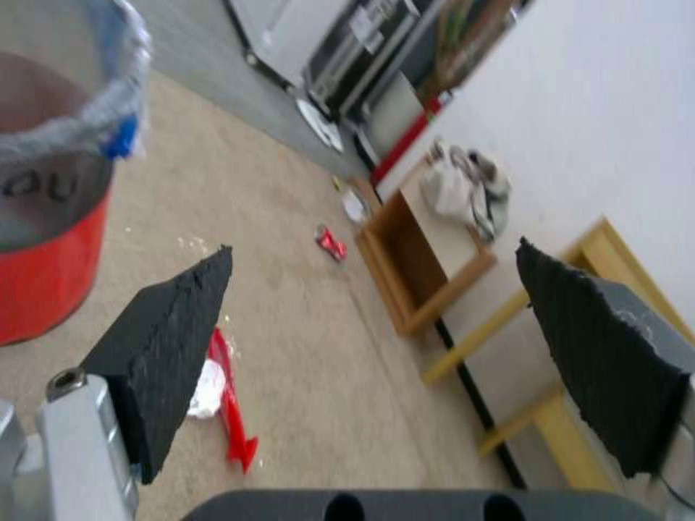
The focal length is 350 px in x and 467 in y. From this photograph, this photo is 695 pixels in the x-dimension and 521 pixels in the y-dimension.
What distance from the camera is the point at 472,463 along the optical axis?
142.0 centimetres

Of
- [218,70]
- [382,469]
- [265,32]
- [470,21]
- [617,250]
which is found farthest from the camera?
[470,21]

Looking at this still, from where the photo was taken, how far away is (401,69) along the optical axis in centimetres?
264.3

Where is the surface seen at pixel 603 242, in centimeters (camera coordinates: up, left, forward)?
(4.9, -90.1, 123.5)

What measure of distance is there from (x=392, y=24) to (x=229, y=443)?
2104 millimetres

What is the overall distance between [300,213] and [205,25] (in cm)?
82.3

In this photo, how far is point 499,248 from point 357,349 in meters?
1.026

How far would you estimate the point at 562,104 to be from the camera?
175.8 centimetres

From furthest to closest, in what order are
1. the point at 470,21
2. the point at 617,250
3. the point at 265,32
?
the point at 470,21 > the point at 265,32 > the point at 617,250

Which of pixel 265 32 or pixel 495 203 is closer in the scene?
pixel 495 203

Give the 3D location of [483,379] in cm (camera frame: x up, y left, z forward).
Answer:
(-45.6, -69.5, 180.6)

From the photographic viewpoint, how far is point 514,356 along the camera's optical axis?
175.2 cm

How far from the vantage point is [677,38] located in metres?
1.531

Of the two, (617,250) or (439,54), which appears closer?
(617,250)

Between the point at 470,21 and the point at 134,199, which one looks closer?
the point at 134,199

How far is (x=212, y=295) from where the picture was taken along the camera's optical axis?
10.9 centimetres

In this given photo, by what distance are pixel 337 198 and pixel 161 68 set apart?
0.850m

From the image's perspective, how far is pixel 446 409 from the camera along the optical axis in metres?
1.491

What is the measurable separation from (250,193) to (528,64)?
1.599 metres

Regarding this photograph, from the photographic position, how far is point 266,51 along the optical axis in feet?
5.663

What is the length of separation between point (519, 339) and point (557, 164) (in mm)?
681

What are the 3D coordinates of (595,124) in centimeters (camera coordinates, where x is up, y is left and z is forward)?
(49.0, -118.4, 167.3)

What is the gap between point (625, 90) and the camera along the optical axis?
161.8 centimetres
